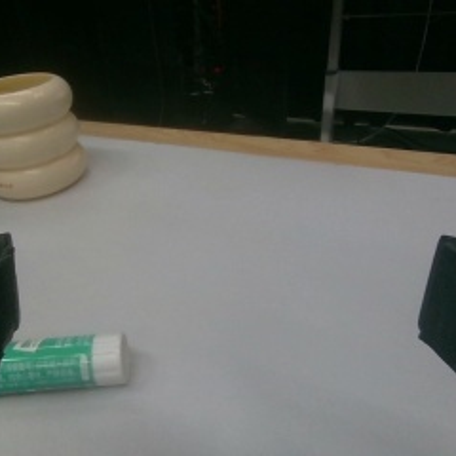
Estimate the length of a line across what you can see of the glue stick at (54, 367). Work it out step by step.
Physical span ≈ 2.4 cm
Opposite edges: (52, 339), (57, 390)
Apparent span = √((57 − 52)² + (390 − 339)²) = 51 px
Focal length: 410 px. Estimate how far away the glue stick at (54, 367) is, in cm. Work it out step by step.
Distance from the camera = focal length × physical span / apparent span = 410 × 2.4 / 51 = 19.3 cm
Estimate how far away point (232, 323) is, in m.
0.237
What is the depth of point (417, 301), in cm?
23.6
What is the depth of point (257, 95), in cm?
184.5
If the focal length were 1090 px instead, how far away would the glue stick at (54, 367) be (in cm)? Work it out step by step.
Distance from the camera = focal length × physical span / apparent span = 1090 × 2.4 / 51 = 51.3 cm
